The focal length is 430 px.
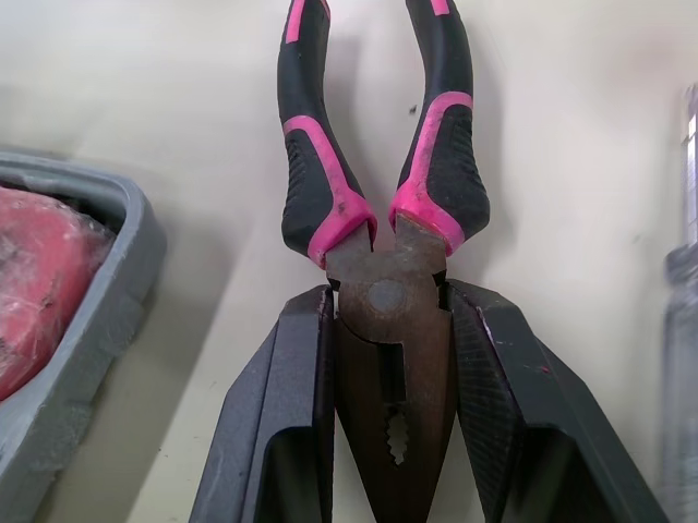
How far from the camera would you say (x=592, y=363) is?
0.299ft

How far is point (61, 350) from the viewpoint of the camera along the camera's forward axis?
8.9 cm

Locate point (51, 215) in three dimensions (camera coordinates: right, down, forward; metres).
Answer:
(-0.073, -0.011, 0.103)

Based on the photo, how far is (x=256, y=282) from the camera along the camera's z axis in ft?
0.358

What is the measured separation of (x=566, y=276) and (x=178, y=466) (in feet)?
0.322

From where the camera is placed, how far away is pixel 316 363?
69 mm

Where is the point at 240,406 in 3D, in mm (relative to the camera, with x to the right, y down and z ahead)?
(-16, 21, 63)

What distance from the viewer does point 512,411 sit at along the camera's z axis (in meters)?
0.060

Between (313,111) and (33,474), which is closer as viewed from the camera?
(33,474)

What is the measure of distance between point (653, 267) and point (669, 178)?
0.029 metres

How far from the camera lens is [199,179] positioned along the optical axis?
12.7cm

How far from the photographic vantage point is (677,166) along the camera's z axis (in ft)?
0.367

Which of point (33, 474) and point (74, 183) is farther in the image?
point (74, 183)

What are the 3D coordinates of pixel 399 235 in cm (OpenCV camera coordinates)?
(1.1, -0.6, 9.4)

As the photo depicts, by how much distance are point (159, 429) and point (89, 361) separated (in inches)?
0.85

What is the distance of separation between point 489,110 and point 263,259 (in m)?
0.079

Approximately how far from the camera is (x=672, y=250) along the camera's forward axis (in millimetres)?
100

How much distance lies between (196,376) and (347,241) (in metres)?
0.047

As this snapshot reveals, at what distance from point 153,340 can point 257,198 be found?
0.047 m

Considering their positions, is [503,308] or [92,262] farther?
[92,262]

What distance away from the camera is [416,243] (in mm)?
93
